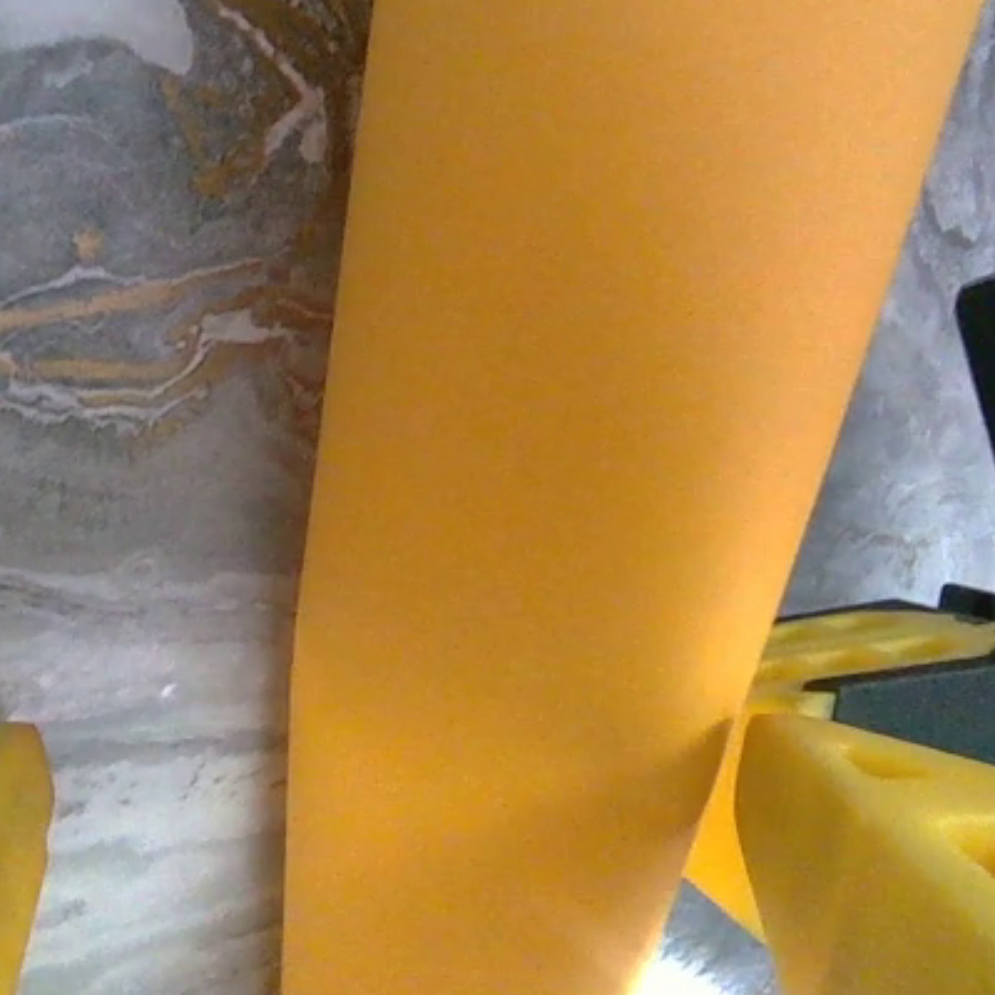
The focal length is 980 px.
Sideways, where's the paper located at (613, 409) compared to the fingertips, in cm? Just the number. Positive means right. +1.8
